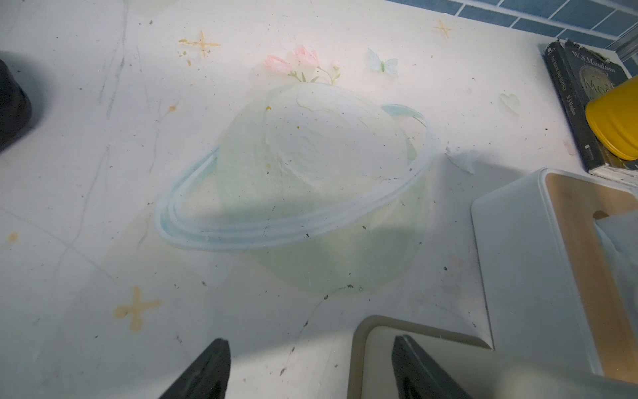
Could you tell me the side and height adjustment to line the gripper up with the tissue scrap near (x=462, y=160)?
168 mm to the right, 26 mm up

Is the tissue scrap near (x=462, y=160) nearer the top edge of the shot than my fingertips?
yes

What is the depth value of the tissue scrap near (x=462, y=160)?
~247 mm

